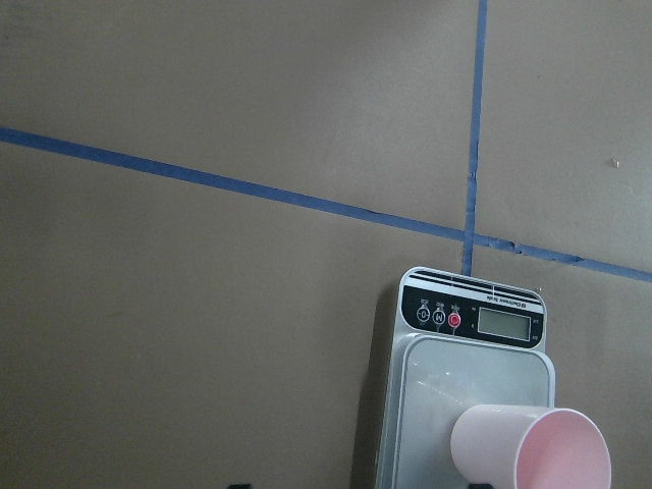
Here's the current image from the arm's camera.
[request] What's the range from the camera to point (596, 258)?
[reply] 0.480 m
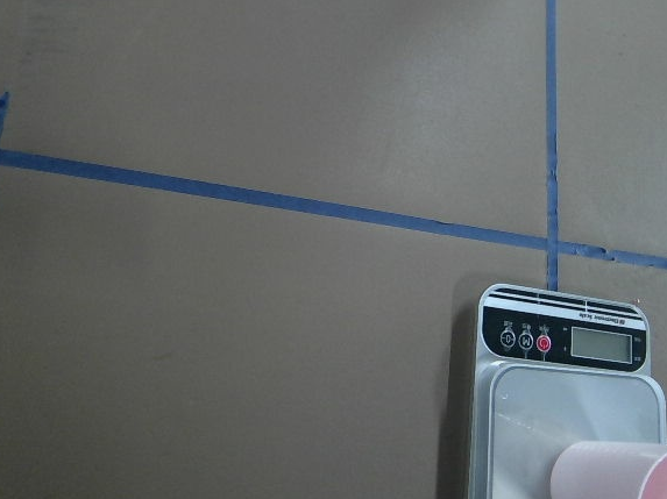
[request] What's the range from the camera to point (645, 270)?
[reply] 0.447 m
